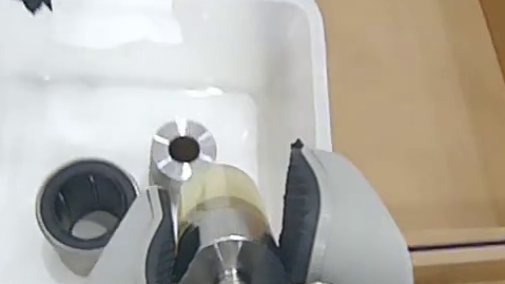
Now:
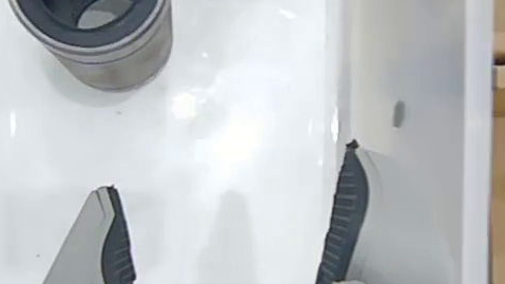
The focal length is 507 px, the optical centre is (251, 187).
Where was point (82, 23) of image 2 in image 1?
[79, 232]
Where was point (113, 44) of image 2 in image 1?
[103, 249]
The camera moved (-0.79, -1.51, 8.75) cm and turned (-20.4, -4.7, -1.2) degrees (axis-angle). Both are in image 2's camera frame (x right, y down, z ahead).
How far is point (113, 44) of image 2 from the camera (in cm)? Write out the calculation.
Match in image 1: (103, 249)
Lens distortion: small
Corrected for the turn = (103, 249) rotated by (20.4, 4.7, 1.2) degrees = (146, 64)
Shift in x = 146 - 113 = 33 px
Pixels from centre = 146 - 251 = -105 px
Depth = (focal length * move right - pixels from centre * move ahead) / shift = (507 * (-0.79) - (-105) * 8.75) / 33 = (-400.53 - (-918.75)) / 33 = 518.22 / 33 = 15.7 cm
